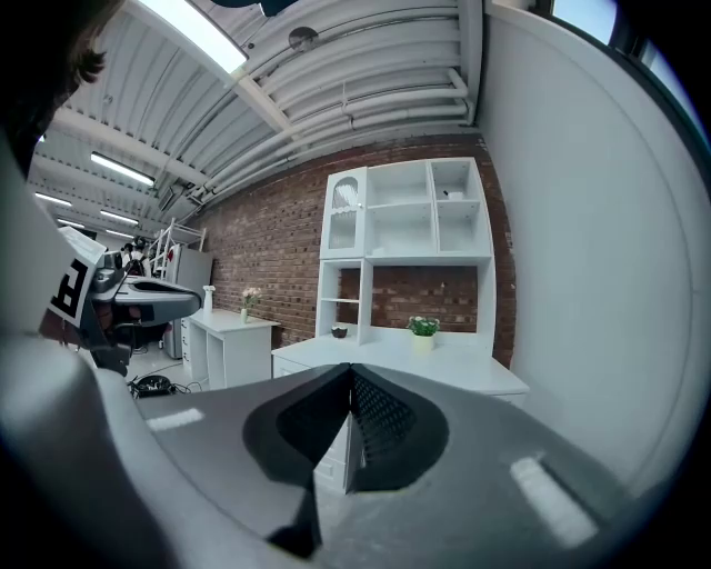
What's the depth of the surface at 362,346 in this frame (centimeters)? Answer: 89.7 centimeters
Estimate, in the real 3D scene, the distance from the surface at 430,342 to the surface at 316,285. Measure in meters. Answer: 0.990 meters
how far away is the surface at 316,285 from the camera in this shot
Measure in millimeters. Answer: 1424 millimeters
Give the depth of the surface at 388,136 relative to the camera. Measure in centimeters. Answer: 131.2 centimeters
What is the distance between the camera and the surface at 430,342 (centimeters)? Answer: 84.2 centimeters
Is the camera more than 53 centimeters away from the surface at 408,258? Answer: Yes
